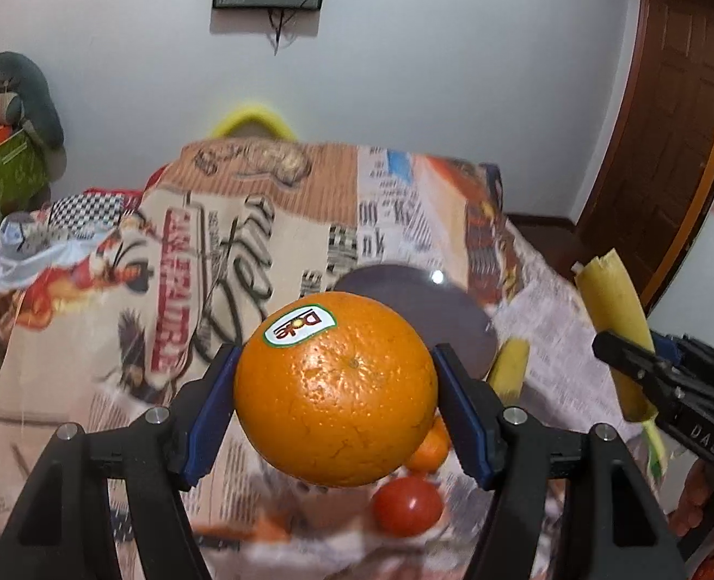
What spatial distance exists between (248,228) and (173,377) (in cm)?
21.6

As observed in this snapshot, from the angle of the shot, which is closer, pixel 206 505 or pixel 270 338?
pixel 270 338

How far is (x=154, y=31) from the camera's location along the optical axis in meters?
0.789

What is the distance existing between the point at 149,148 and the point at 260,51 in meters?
0.610

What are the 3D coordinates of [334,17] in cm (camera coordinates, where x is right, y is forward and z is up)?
(-6.8, 95.6, 102.4)

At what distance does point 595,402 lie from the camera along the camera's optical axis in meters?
0.308

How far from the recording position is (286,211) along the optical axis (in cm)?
49.0

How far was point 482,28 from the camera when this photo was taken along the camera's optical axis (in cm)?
107.4

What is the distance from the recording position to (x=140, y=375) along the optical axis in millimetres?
252

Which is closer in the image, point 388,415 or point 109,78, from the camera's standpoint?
point 388,415

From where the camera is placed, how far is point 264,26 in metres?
0.919

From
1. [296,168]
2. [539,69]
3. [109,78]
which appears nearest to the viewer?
[296,168]

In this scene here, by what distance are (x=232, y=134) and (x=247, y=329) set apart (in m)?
1.126

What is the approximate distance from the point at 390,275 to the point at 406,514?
0.289 m

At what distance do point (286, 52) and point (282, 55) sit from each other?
0.018 metres

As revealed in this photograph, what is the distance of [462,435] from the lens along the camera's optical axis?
0.079 meters

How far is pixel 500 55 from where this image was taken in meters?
1.180

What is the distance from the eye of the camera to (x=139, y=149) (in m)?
1.089

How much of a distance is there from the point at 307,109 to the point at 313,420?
1367 mm

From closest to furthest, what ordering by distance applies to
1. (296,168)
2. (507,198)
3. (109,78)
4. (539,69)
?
(296,168), (109,78), (539,69), (507,198)

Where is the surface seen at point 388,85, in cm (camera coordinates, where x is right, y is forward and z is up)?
(14.4, 120.3, 84.4)

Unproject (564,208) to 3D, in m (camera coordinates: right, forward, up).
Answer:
(1.479, 1.989, 0.538)

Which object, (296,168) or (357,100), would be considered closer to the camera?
(296,168)
